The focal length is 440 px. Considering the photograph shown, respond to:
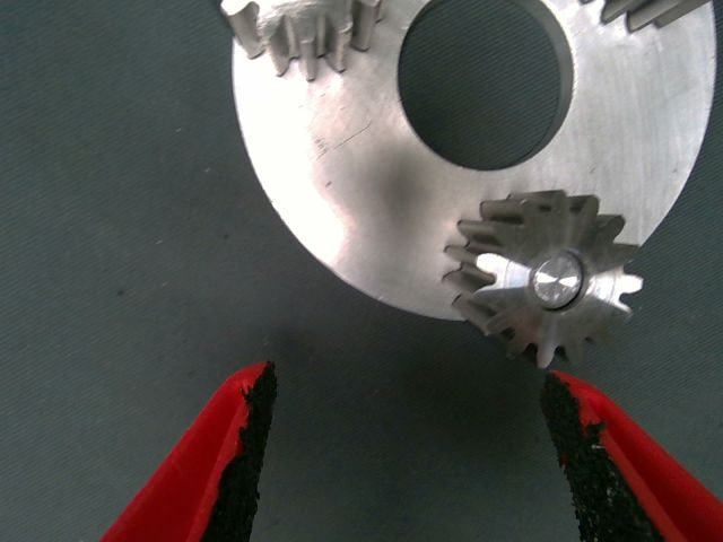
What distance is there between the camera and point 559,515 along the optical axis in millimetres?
151

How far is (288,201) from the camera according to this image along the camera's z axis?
0.120 metres

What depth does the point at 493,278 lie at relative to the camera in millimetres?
104

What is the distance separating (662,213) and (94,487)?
0.623ft

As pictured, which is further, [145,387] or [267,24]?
[145,387]

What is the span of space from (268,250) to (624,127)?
0.108 m

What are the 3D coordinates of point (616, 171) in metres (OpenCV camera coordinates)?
(0.072, -0.030, 0.126)

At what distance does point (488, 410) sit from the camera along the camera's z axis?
142 millimetres

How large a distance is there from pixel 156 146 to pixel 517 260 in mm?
100

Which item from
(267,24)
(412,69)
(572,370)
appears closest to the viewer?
(267,24)

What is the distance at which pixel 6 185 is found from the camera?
11.8cm

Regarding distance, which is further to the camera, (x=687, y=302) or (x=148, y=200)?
(x=687, y=302)

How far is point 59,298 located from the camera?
0.124 metres

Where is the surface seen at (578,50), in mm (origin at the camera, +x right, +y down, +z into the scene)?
(58, -63, 121)

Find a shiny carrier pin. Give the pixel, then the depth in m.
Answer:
(555,279), 0.102 m

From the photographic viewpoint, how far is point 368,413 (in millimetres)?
138

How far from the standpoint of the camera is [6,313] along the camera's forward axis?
123mm

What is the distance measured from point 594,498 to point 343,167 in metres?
0.093
